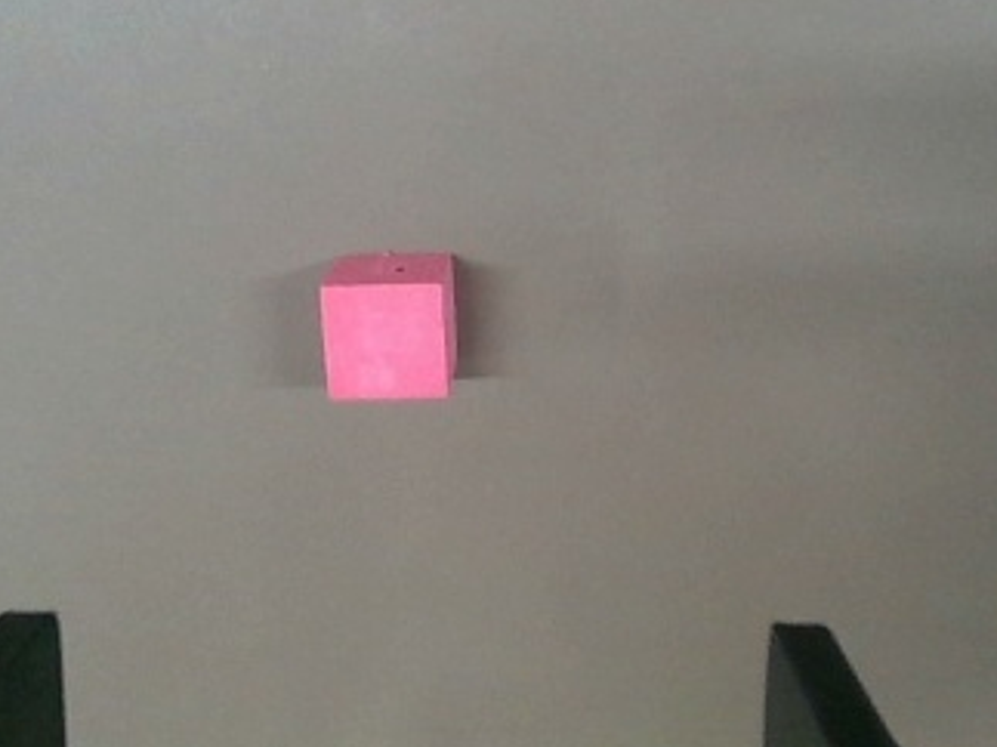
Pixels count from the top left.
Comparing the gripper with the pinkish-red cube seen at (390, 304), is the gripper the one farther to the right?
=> yes
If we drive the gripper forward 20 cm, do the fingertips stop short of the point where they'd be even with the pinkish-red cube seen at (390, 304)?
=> yes
